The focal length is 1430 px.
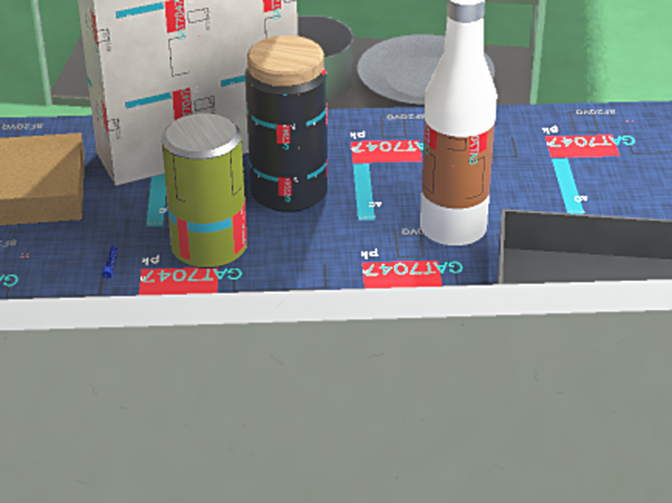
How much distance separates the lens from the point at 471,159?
120.8cm

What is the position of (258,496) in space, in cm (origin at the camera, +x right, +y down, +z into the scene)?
(-3.6, 11.3, 66.4)

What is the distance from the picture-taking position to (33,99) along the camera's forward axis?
8.850 feet

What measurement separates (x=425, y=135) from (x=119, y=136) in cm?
28.8

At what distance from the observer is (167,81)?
4.245 feet

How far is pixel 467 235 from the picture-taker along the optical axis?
49.49 inches

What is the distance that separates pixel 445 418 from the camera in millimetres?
638

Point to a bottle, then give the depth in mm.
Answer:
(459, 128), 1187 mm

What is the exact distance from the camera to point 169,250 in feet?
4.126

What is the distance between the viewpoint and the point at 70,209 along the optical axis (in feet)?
4.216

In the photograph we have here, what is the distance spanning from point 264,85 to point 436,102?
150mm

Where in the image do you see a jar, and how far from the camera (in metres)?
(286, 122), 1.236 metres

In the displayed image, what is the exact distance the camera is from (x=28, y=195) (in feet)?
4.182

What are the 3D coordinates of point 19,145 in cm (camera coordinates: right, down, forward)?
(-29.6, -9.9, 133.7)
